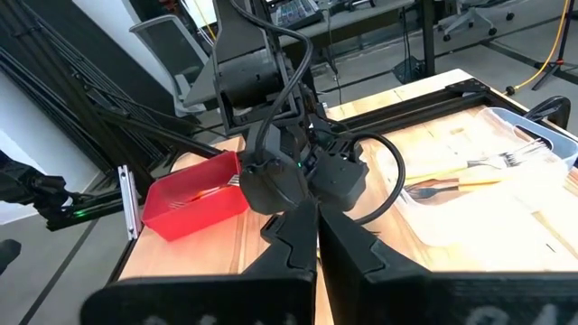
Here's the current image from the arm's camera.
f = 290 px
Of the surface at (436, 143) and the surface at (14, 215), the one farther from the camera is the surface at (14, 215).
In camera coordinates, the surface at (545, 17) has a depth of 2.78 m.
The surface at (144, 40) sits 1.92 m from the camera.
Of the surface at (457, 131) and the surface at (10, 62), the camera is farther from the surface at (10, 62).
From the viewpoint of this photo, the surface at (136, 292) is 0.03 m away.
